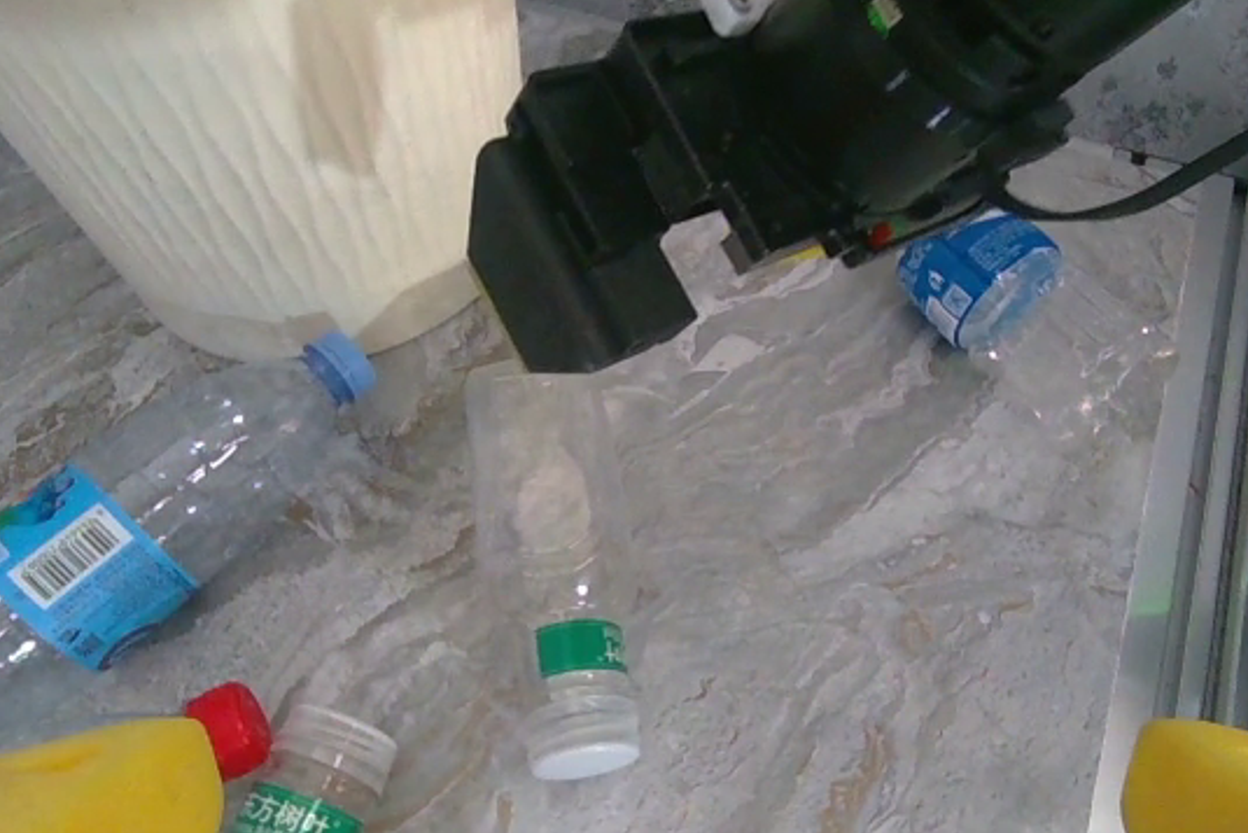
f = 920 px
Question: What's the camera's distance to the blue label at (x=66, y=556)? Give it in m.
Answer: around 0.325 m

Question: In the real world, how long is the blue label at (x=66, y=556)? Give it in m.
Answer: around 0.068 m

